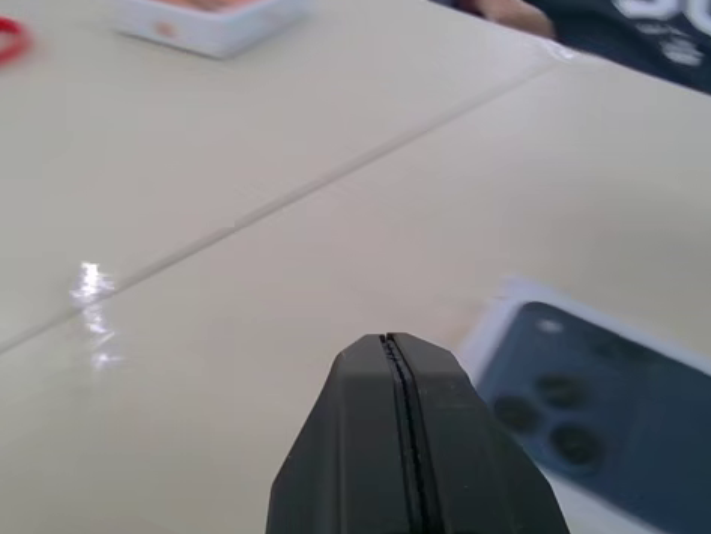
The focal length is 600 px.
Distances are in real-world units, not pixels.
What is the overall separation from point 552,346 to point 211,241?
0.157 meters

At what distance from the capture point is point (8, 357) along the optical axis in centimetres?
20.4

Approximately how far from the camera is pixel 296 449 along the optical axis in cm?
7.2

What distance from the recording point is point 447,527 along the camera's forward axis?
0.057m

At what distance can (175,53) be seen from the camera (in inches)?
17.41

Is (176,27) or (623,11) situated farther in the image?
(623,11)

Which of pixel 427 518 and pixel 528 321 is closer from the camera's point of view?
pixel 427 518

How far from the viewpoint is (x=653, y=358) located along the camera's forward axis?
0.207 m

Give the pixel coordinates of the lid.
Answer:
(662, 452)

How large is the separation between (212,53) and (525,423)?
0.378m

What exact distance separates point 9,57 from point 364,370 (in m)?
0.430

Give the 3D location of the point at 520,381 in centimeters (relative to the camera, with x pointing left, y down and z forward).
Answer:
(-5.2, 3.6, 18.8)

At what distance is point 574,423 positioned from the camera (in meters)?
0.177

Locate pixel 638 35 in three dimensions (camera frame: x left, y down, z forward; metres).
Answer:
(-0.422, -0.346, 0.916)

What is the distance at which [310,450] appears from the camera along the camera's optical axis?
69 millimetres

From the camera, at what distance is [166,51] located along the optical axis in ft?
1.452

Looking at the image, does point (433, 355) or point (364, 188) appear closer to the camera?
point (433, 355)

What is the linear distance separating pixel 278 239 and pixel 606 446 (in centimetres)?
16.8
